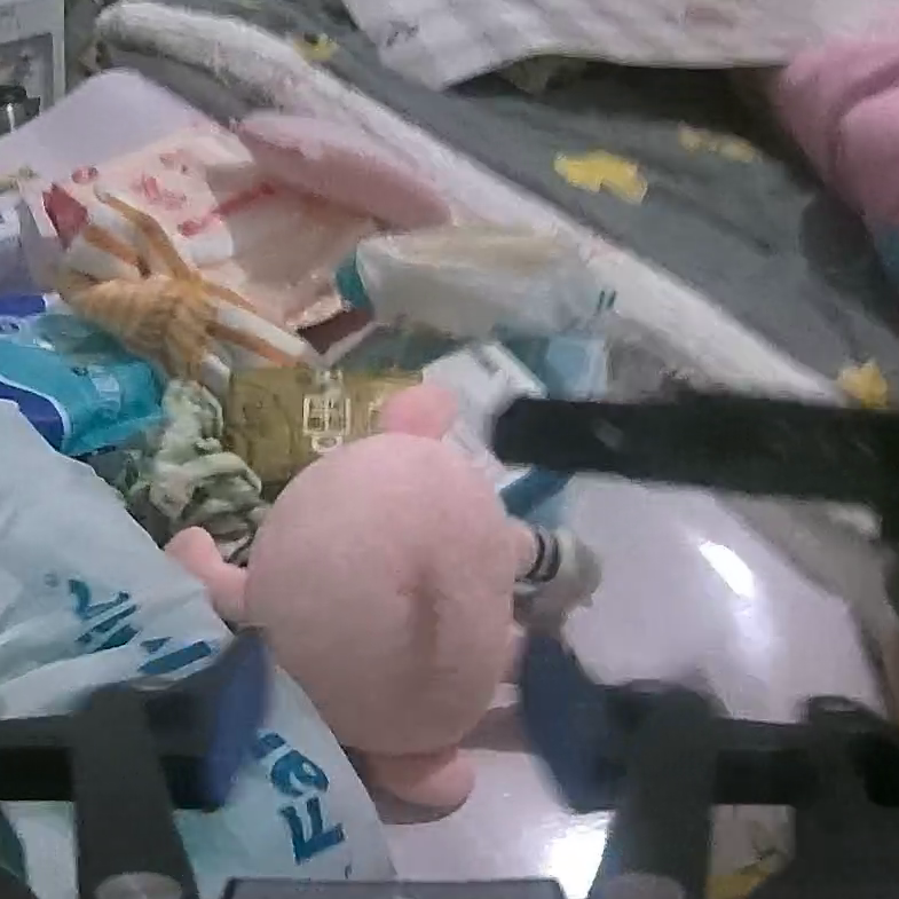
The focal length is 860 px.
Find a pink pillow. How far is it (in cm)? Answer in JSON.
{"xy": [324, 159], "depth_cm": 40.1}
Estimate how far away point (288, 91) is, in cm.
53.5
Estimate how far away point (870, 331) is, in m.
0.467
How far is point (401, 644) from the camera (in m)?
0.231
